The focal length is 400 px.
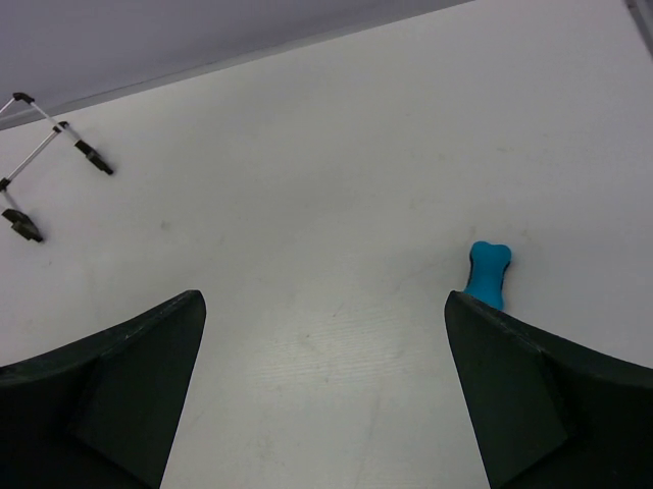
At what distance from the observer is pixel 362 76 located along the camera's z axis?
0.544 meters

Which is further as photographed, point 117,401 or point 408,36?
point 408,36

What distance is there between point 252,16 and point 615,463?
2.209 feet

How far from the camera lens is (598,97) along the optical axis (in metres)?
0.443

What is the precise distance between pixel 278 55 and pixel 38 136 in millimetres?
448

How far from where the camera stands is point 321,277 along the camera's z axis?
0.456 m

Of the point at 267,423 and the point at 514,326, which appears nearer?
the point at 514,326

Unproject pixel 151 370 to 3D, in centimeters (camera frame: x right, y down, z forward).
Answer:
(-4.6, 3.4, 10.6)

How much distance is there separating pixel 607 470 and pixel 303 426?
0.375 m

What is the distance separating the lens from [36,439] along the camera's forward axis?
6.5 cm

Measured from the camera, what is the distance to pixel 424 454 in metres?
0.366

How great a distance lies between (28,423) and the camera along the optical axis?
63mm

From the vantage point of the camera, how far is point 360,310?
0.430m

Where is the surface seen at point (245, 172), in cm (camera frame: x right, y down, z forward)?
(-10.6, -9.5, 53.9)

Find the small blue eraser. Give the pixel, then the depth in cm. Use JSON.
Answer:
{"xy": [489, 273], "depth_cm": 38.7}

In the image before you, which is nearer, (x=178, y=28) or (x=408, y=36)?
(x=408, y=36)

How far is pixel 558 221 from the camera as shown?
16.02 inches

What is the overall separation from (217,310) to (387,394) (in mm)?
217
